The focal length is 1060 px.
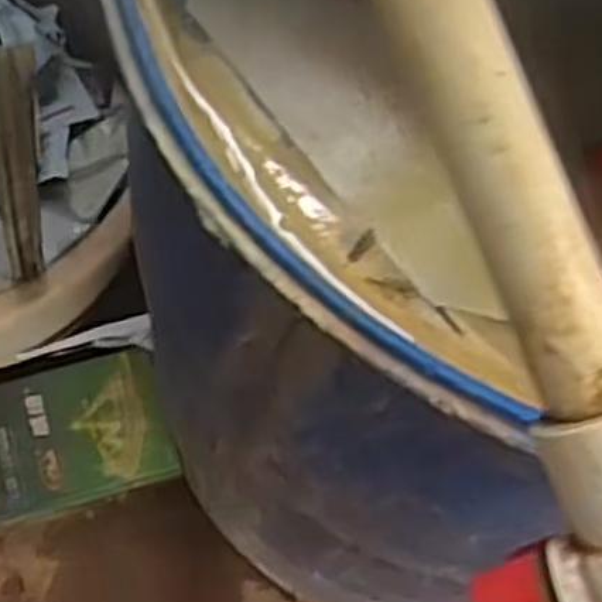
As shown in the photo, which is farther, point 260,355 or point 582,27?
point 582,27

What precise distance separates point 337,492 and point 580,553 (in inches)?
14.54

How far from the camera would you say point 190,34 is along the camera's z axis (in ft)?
1.492

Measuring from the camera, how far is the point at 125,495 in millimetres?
1240

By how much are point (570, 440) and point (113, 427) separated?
1.000 meters

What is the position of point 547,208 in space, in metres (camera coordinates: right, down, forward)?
(0.057, -0.022, 0.249)

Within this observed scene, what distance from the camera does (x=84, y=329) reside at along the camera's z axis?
1.225m

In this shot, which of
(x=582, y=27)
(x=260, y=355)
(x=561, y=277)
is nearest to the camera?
(x=561, y=277)

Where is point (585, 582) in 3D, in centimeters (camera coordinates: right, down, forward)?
(6.6, 6.5, 25.8)

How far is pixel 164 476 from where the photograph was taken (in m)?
1.198

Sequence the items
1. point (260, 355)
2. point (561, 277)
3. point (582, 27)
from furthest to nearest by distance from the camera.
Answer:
1. point (582, 27)
2. point (260, 355)
3. point (561, 277)

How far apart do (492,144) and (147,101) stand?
213 mm

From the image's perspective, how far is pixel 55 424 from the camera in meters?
1.202

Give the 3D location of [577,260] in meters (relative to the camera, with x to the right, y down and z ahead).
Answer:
(0.064, -0.010, 0.250)

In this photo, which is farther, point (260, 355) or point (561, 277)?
point (260, 355)

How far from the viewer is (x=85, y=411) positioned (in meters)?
1.209

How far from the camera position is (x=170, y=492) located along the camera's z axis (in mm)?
1226

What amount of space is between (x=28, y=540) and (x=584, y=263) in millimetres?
1095

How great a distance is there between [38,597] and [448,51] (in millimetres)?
1096

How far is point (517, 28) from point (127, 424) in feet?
2.275

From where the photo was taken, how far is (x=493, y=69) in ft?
0.807

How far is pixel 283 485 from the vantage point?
0.685 m
